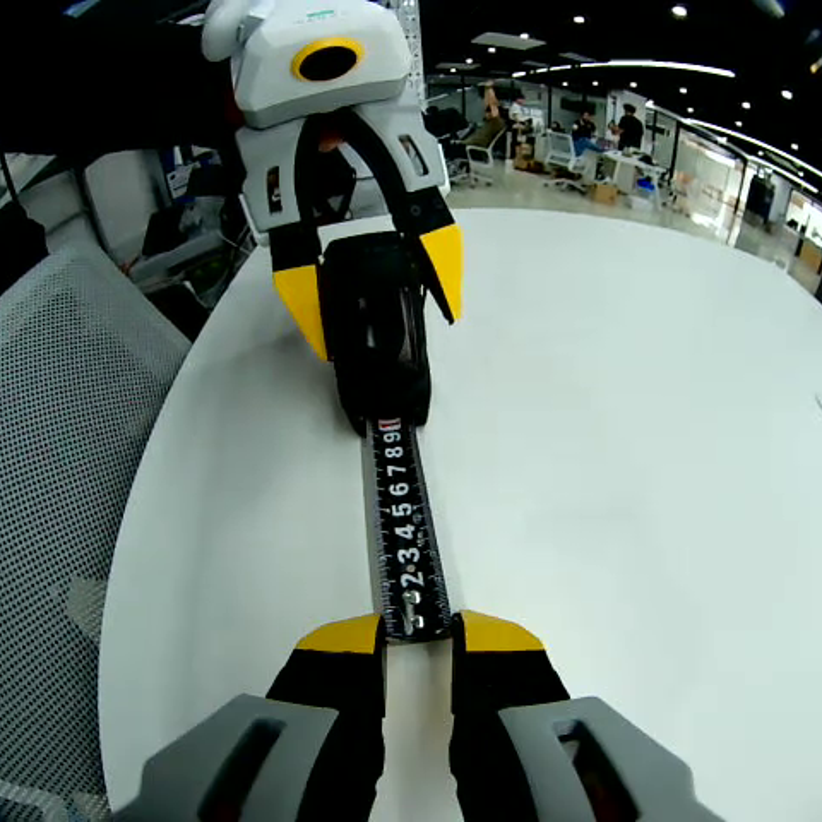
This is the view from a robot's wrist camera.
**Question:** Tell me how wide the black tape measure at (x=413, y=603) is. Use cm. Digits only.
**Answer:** 2.3

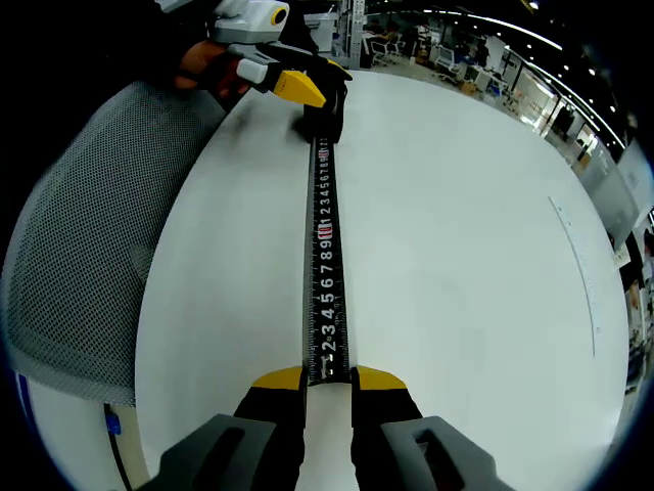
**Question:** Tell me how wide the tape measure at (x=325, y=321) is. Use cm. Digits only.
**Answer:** 2.4

